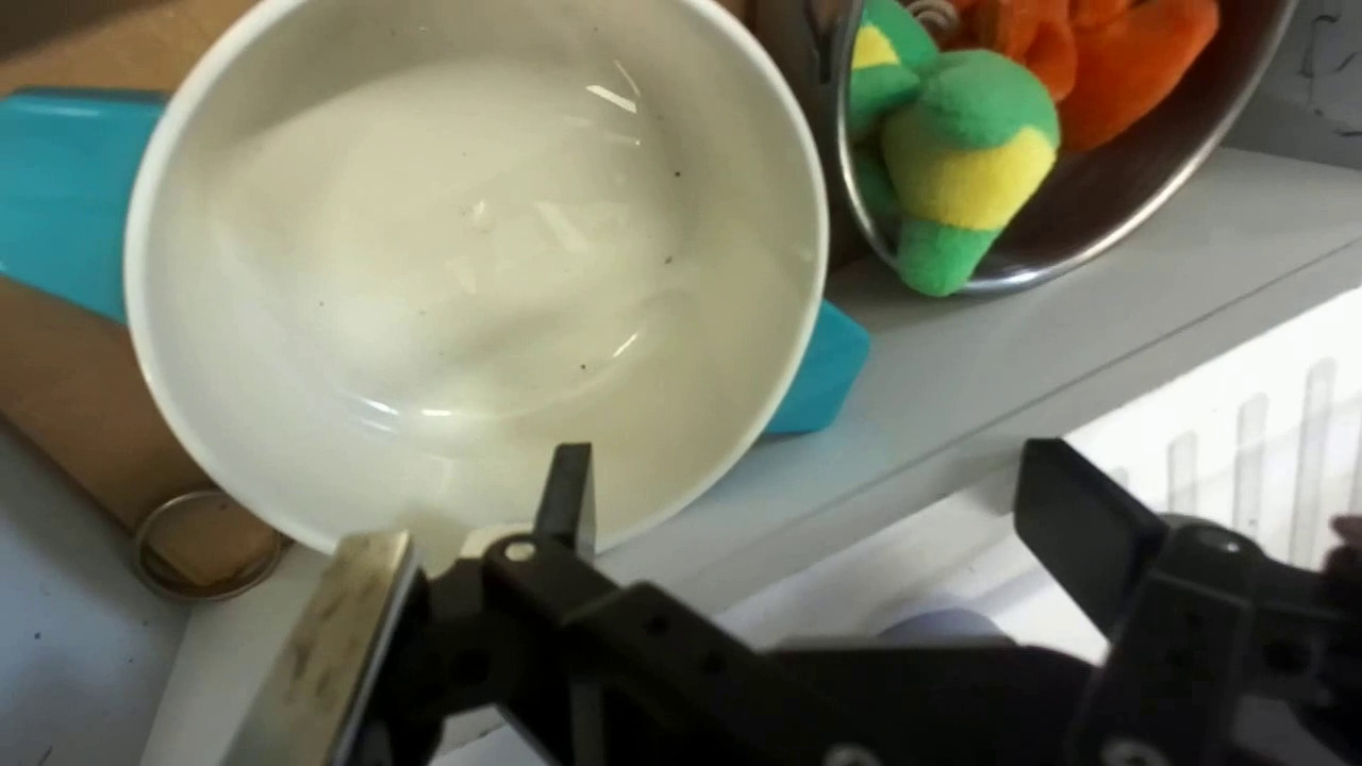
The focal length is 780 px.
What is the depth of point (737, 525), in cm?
17.0
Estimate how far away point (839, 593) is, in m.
0.158
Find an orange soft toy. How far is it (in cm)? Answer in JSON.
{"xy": [1128, 80], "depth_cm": 18.8}
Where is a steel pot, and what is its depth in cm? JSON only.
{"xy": [1116, 229], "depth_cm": 20.4}
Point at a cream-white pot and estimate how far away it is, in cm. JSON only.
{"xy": [479, 245], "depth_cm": 19.3}
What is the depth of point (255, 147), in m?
0.155
